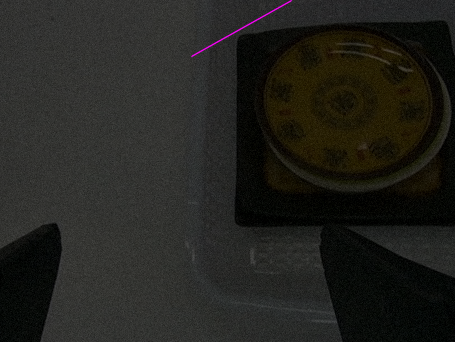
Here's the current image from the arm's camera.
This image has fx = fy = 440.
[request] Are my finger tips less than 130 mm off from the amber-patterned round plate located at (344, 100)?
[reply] no
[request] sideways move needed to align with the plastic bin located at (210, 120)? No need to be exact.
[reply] Roughly 18 mm right for the plastic bin located at (210, 120).
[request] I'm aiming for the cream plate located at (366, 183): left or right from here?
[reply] Looks like right.
